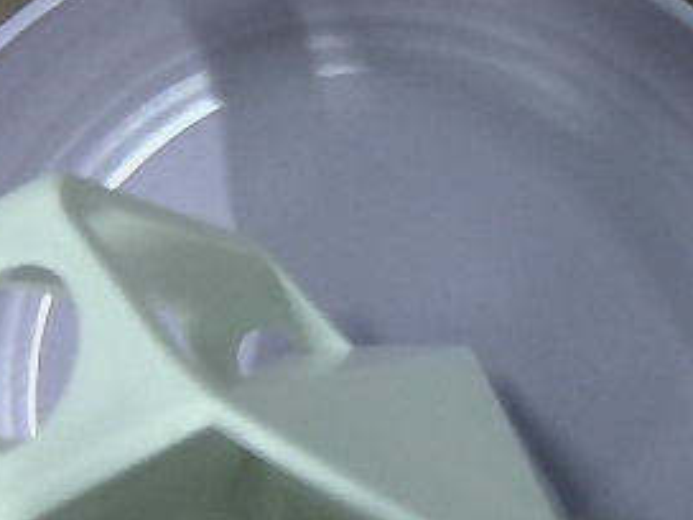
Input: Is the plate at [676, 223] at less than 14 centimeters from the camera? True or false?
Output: False
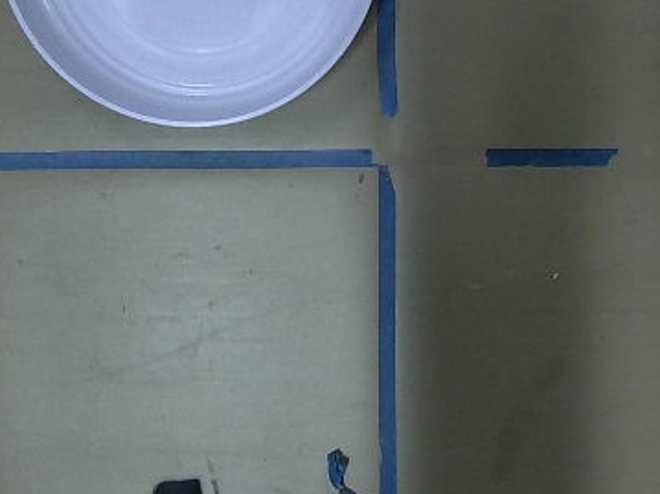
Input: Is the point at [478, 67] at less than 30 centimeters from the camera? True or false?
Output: False
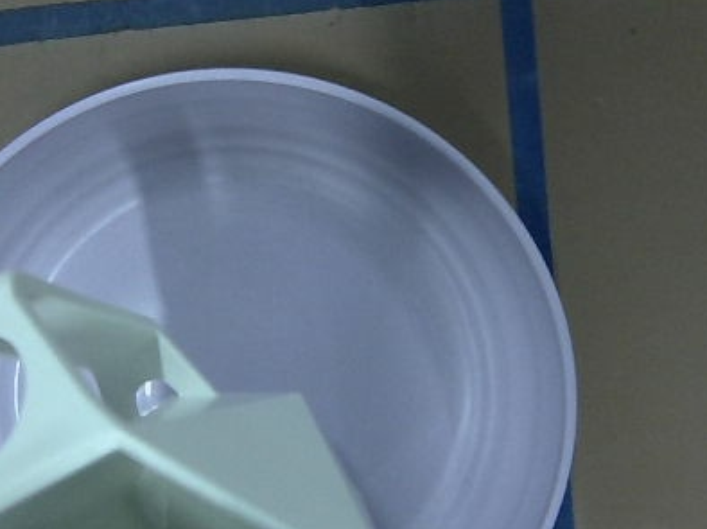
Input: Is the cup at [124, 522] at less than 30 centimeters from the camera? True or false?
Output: True
